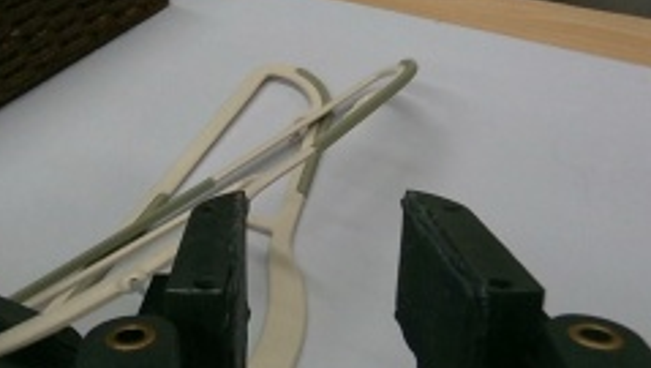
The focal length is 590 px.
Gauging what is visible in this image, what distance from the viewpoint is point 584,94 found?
35.6 cm

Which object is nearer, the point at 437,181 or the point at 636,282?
the point at 636,282

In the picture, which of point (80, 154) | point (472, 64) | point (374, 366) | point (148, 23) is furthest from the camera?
point (148, 23)

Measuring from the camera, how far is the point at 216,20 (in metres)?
0.48

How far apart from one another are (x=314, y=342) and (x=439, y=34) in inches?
10.11

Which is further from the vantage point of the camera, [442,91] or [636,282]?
[442,91]

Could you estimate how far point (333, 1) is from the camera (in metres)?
0.48

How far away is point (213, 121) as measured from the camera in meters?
0.37

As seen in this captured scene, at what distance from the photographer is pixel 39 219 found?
0.32 meters

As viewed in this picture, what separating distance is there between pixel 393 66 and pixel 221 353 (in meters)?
0.34

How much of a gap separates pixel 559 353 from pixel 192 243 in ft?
0.17

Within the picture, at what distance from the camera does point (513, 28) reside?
0.45 m

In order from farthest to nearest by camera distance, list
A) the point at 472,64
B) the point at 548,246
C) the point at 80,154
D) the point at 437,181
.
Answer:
the point at 472,64
the point at 80,154
the point at 437,181
the point at 548,246

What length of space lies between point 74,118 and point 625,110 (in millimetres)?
342

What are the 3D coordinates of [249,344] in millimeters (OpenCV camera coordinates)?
(-33, 69, 249)

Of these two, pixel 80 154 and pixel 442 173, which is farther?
pixel 80 154

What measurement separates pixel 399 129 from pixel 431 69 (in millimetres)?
65

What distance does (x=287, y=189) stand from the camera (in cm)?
31.6

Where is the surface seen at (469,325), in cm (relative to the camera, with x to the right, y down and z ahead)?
(1.8, 1.8, 7.6)

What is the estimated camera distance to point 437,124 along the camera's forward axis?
1.147 ft

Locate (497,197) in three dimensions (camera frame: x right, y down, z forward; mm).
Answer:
(84, 7, 301)

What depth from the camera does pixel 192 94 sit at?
0.40 meters

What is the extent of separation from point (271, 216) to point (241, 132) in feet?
0.27
